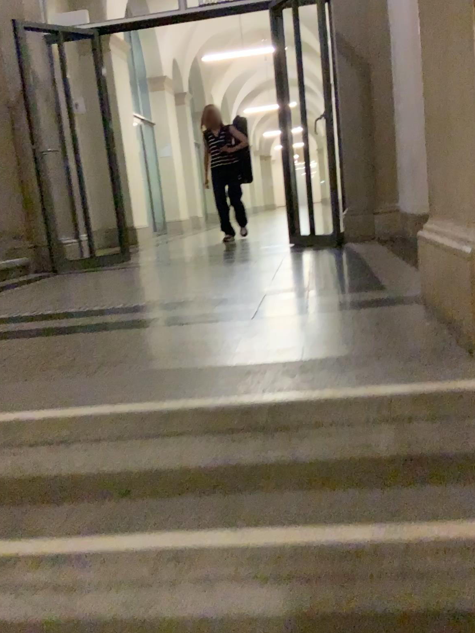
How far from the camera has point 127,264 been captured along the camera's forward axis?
14.1 feet

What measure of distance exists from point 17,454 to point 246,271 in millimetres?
2114

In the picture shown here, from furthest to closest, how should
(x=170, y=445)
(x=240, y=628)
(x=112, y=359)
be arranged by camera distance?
(x=112, y=359) → (x=170, y=445) → (x=240, y=628)

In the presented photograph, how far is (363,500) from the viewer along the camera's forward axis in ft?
3.99

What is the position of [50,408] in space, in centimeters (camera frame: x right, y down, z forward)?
(-43, 21, 149)

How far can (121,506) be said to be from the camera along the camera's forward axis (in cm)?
131

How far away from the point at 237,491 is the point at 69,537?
1.11 ft

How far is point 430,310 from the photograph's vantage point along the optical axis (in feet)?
6.71

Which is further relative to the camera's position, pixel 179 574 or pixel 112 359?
pixel 112 359

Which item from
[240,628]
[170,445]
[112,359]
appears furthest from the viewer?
[112,359]

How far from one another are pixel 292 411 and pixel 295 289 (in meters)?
1.38

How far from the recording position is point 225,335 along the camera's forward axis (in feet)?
6.74

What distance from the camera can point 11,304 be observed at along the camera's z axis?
333 cm

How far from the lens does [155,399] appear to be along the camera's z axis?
147cm

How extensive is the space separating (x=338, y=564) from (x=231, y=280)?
220cm

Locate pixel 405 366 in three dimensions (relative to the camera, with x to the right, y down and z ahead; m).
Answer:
(0.39, 0.11, 1.50)

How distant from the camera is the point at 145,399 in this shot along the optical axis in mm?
1477

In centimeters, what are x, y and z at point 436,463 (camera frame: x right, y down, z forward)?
(41, 30, 134)

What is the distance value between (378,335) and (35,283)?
2.72 meters

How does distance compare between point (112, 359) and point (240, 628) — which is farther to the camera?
point (112, 359)

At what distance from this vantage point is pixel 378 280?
2.77m

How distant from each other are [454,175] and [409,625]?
1.25m
